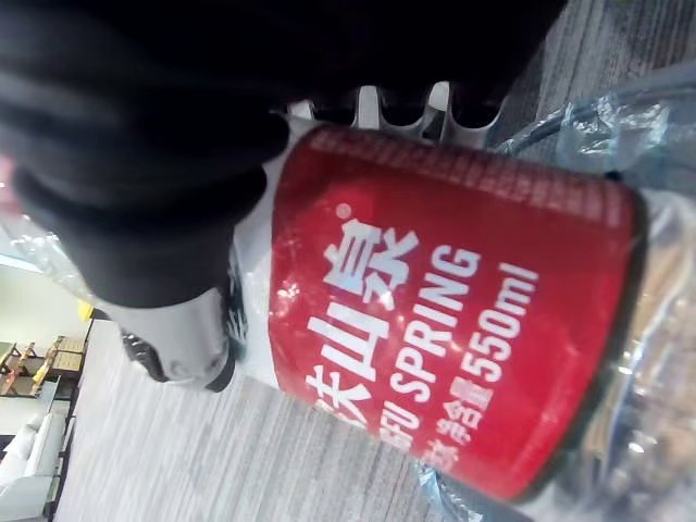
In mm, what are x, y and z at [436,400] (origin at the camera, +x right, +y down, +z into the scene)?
(19, 25, 64)

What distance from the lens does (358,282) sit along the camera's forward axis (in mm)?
66

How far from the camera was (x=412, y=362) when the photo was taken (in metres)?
0.064

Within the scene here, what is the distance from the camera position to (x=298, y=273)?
7.0 cm

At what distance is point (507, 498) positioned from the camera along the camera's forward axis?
67 millimetres

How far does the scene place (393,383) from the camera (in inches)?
2.63

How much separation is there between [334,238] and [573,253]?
0.042m

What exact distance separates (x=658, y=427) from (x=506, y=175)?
5.1 cm

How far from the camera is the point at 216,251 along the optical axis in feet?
0.214

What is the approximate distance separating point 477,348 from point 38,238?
13.7 centimetres

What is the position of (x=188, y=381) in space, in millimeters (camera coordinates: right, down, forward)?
(-39, 28, 85)

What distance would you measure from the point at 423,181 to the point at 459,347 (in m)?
0.033

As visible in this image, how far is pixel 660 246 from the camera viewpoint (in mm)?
54

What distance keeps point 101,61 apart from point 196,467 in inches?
44.53

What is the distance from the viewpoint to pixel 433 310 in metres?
0.063

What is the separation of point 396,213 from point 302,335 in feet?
0.113

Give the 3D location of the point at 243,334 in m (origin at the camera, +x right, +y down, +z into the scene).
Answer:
(-0.025, 0.016, 0.084)

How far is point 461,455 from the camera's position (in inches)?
2.63
